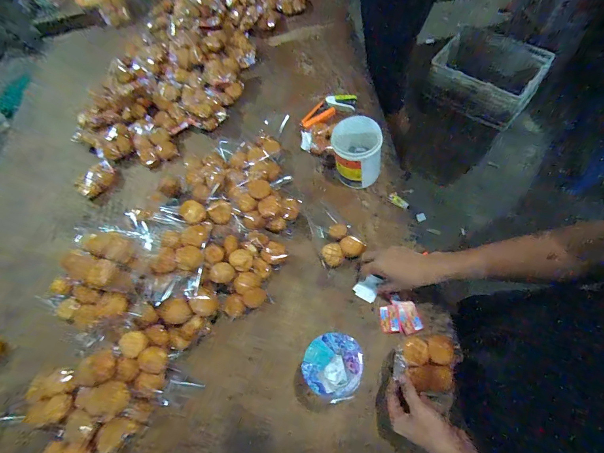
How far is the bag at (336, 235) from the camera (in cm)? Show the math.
Opposite edges: (313, 203), (340, 267)
True size ≈ 15.7 cm
Size in the image = √((340 - 313)² + (267 - 203)²) = 69 px
Focal length ≈ 310 px
Distance from the camera = focal length × true size / size in the image = 310 × 15.7 / 69 = 70.5 cm
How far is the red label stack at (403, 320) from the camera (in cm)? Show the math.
Opposite edges: (379, 318), (421, 318)
True size ≈ 8.2 cm
Size in the image = 421 - 379 = 42 px
Distance from the camera = focal length × true size / size in the image = 310 × 8.2 / 42 = 60.5 cm
